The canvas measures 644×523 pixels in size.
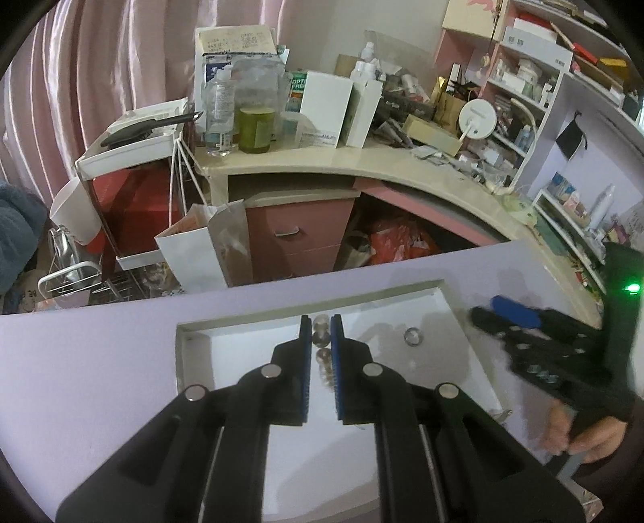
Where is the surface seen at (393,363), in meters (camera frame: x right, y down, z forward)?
(0.071, 0.099, 0.223)

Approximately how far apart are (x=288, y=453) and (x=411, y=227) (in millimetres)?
874

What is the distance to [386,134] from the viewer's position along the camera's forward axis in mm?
692

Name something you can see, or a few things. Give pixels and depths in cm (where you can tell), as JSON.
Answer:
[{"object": "ring", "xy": [413, 336]}, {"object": "cluttered desk", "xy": [362, 161], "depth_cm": 56.4}, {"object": "white tray", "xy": [189, 354], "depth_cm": 18.3}, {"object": "lavender table", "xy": [81, 362]}]

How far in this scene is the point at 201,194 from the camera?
15.88 inches

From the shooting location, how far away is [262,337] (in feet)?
0.709

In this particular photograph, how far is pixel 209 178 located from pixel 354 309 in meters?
0.364

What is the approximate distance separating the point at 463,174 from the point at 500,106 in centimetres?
40.6

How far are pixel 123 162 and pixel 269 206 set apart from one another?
0.344 meters

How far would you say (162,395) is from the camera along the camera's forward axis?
159 millimetres

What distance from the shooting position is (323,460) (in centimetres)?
15.3

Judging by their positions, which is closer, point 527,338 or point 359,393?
point 359,393

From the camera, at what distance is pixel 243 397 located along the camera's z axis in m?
0.062

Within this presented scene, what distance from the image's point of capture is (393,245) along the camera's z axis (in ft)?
3.065

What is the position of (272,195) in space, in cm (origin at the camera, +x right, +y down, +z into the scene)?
(-11.1, -15.5, 54.5)

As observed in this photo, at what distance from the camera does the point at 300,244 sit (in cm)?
69.9

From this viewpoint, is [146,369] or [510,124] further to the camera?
[510,124]

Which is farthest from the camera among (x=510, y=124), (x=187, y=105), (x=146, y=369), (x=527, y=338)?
(x=510, y=124)
